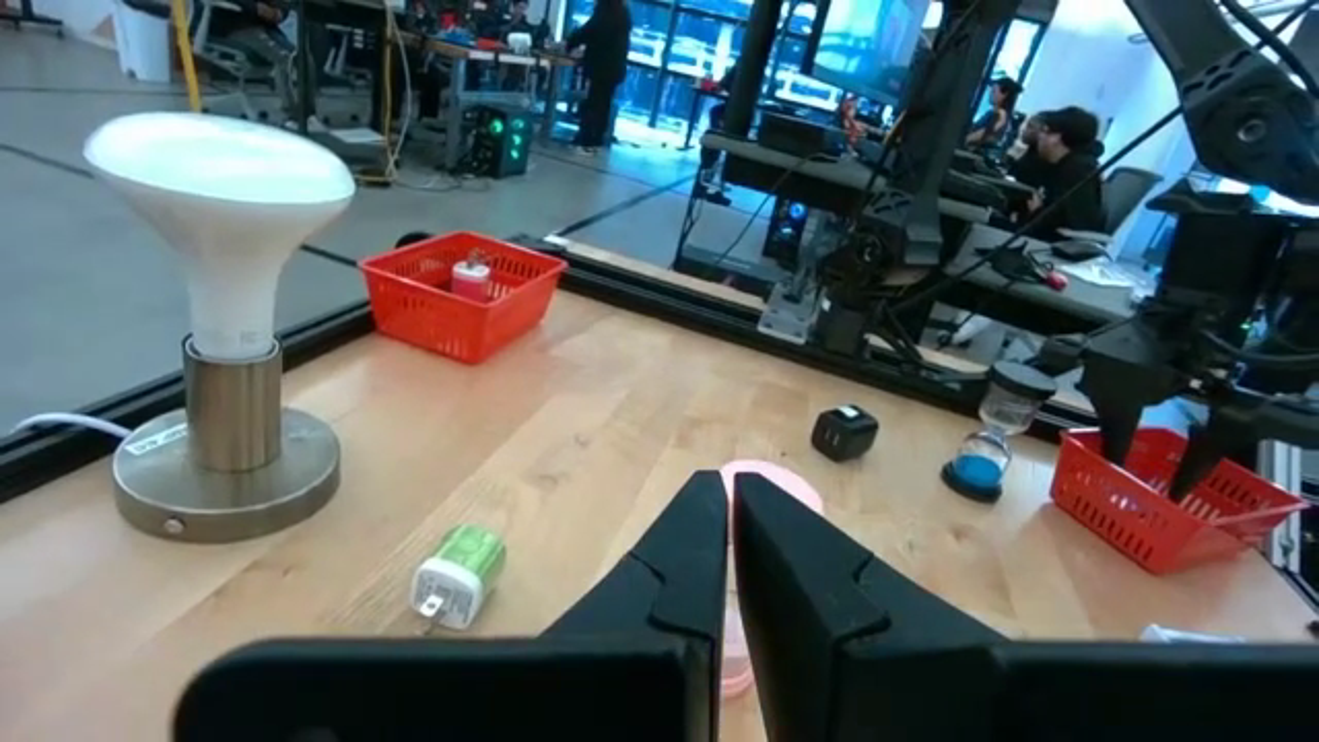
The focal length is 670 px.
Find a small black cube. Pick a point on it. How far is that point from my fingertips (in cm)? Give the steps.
Where the fingertips would meet: at (727, 495), depth ≈ 11.0 cm
Small black cube: at (846, 431), depth ≈ 49.9 cm
Ahead = object depth - fingertip depth = 49.9 - 11.0 = 38.9 cm
Right of the fingertips ≈ 12.5 cm
Down from the fingertips ≈ 2.1 cm
Distance = √(ahead² + right² + down²) = √(38.9² + 12.5² + 2.1²) = 40.9 cm
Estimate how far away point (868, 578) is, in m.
0.070
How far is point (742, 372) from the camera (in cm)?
61.8
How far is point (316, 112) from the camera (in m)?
4.489
